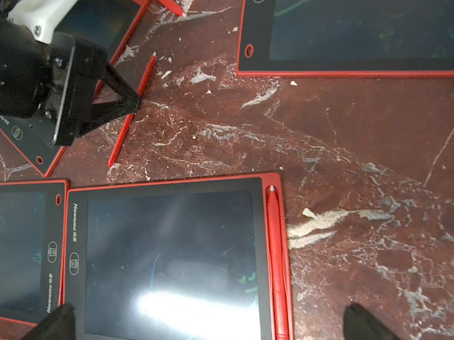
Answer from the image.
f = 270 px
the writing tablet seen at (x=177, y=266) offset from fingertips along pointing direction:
11.4 centimeters
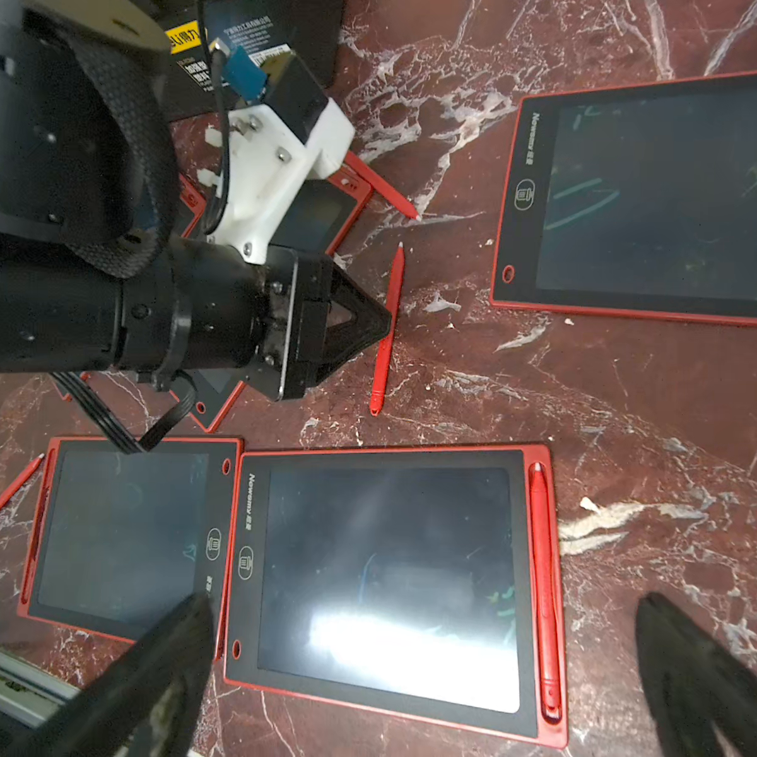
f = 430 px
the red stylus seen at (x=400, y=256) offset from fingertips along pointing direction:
24.9 centimeters
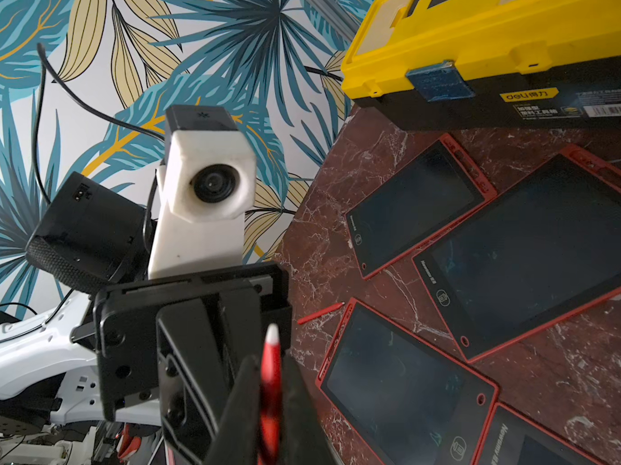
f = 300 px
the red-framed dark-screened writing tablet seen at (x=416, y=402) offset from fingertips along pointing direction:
16.2 centimeters
